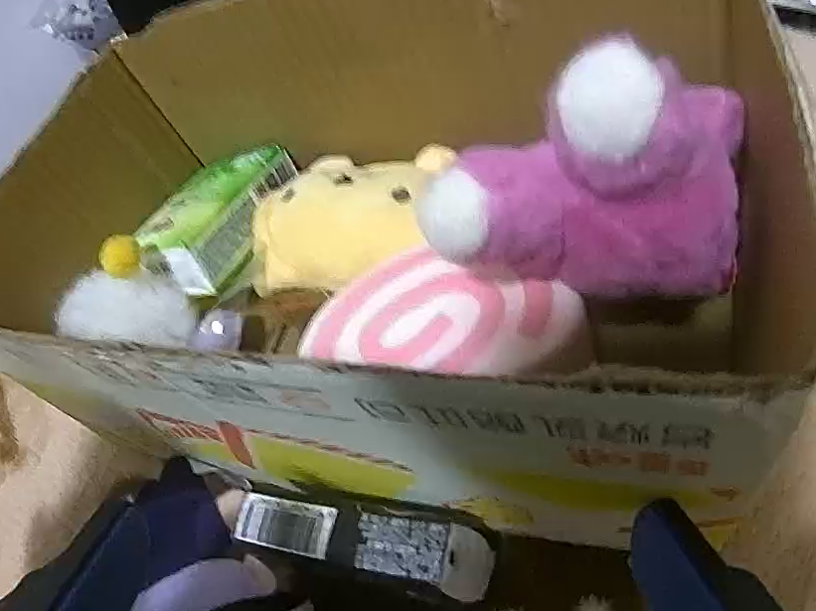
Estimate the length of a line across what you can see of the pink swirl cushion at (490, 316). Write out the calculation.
Physical size ≈ 6.9 cm
Endpoints: (330, 299), (587, 327)
Apparent size = √((587 − 330)² + (327 − 299)²) = 259 px
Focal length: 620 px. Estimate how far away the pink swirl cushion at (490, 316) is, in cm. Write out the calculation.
Depth = focal length × physical size ÷ apparent size = 620 × 6.9 ÷ 259 = 16.5 cm
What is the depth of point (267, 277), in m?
0.218
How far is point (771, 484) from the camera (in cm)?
15.6
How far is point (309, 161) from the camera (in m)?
0.261
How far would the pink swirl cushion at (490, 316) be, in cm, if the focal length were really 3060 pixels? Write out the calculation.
Depth = focal length × physical size ÷ apparent size = 3060 × 6.9 ÷ 259 = 81.5 cm
